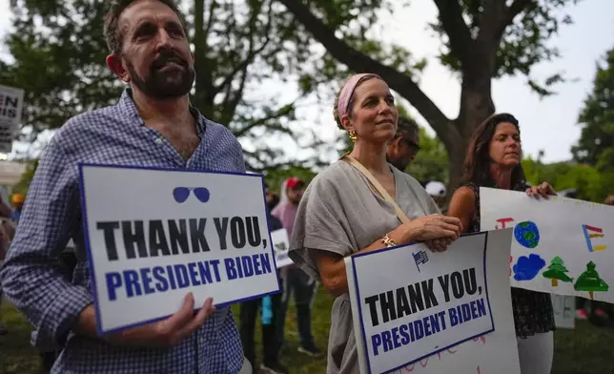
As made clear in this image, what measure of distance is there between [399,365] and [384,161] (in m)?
0.84

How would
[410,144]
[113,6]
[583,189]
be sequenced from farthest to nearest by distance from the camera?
[583,189], [410,144], [113,6]

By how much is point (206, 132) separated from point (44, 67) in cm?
753

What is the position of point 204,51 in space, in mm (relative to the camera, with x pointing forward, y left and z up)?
(9297, 1863, 2470)

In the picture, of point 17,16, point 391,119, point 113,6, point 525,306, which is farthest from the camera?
point 17,16

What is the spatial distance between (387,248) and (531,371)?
4.04ft

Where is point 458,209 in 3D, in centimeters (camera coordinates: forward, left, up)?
(254, -75, -11)

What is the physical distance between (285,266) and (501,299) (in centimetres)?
422

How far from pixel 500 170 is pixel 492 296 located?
2.88 feet

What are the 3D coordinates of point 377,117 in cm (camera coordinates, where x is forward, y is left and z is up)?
(201, -28, 27)

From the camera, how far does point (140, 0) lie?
4.97 feet

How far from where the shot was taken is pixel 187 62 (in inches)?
59.0

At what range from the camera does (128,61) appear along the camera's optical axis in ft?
4.85

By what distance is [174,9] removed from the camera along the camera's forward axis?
1.58 metres

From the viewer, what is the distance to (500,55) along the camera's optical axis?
8070mm

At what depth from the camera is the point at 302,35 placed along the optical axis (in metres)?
11.1

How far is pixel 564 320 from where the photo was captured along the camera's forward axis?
15.2ft

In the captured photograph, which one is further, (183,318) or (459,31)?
(459,31)

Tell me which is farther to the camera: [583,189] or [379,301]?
[583,189]

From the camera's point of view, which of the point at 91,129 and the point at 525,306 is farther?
the point at 525,306

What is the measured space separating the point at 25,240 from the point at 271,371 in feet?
14.2

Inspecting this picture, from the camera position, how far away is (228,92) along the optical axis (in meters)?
10.7

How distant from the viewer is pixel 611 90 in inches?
1794
